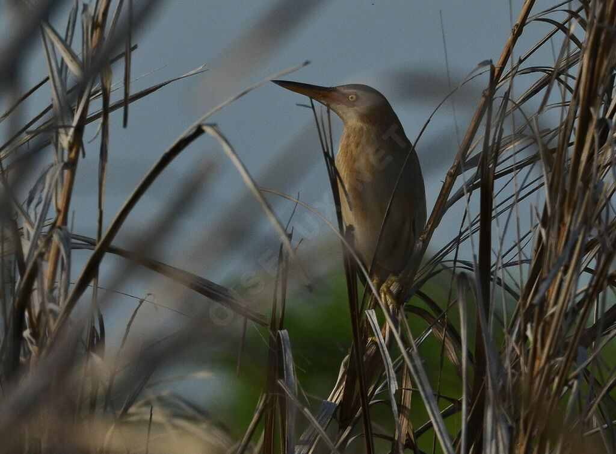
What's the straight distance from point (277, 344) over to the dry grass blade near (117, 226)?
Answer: Roughly 23.6 centimeters
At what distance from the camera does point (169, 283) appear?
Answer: Roughly 84.8 centimeters
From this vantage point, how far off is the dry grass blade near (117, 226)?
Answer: Roughly 81.5 centimeters
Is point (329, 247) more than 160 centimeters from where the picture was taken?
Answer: No
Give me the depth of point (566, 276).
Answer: Roughly 89.8 centimeters
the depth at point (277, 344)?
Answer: Roughly 99.5 centimeters
